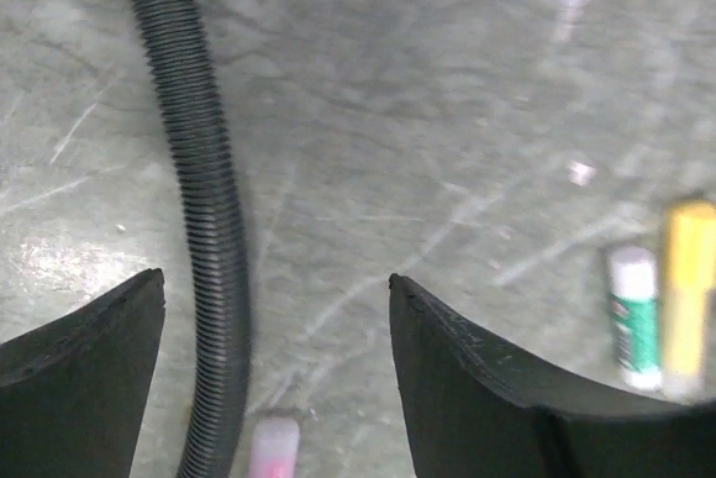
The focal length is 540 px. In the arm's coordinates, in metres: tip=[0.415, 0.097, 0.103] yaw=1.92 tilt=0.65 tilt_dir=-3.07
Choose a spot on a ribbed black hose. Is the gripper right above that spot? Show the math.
Ribbed black hose: pixel (212, 232)
Where the gripper would land: (244, 214)
Error right in the picture ≈ -0.014 m
Error up in the picture ≈ -0.006 m
Picture right, in the arm's axes = (cos(yaw), sin(yaw)) = (cos(1.92), sin(1.92)) = (-0.342, 0.940)
Picture up, in the arm's axes = (-sin(yaw), cos(yaw)) = (-0.940, -0.342)
Move = error right × picture right + error up × picture up = -0.014 × (-0.342, 0.940) + (-0.006) × (-0.940, -0.342) = (0.010, -0.011) m
Goal = tip + move = (0.415, 0.097) + (0.010, -0.011) = (0.425, 0.086) m
Length of the move = √(0.010² + (-0.011)²) = 0.015 m
Lined up (within 0.02 m)? 0.015 < 0.02, so yes
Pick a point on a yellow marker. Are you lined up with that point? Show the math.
Yellow marker: pixel (696, 226)
Where the gripper would land: (244, 214)
Error right in the picture ≈ 0.228 m
Error up in the picture ≈ -0.015 m
Picture right, in the arm's axes = (cos(yaw), sin(yaw)) = (cos(1.92), sin(1.92)) = (-0.342, 0.940)
Picture up, in the arm's axes = (-sin(yaw), cos(yaw)) = (-0.940, -0.342)
Move = error right × picture right + error up × picture up = 0.228 × (-0.342, 0.940) + (-0.015) × (-0.940, -0.342) = (-0.064, 0.219) m
Goal = tip + move = (0.415, 0.097) + (-0.064, 0.219) = (0.351, 0.316) m
Length of the move = √((-0.064)² + 0.219²) = 0.228 m
Lined up (within 0.02 m)? 0.228 ≥ 0.02, so no
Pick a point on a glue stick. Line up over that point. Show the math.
Glue stick: pixel (631, 261)
Where the gripper would land: (244, 214)
Error right in the picture ≈ 0.195 m
Error up in the picture ≈ -0.033 m
Picture right, in the arm's axes = (cos(yaw), sin(yaw)) = (cos(1.92), sin(1.92)) = (-0.342, 0.940)
Picture up, in the arm's axes = (-sin(yaw), cos(yaw)) = (-0.940, -0.342)
Move = error right × picture right + error up × picture up = 0.195 × (-0.342, 0.940) + (-0.033) × (-0.940, -0.342) = (-0.036, 0.195) m
Goal = tip + move = (0.415, 0.097) + (-0.036, 0.195) = (0.379, 0.292) m
Length of the move = √((-0.036)² + 0.195²) = 0.198 m
Lined up to begin with (within 0.02 m)? 0.198 ≥ 0.02, so no
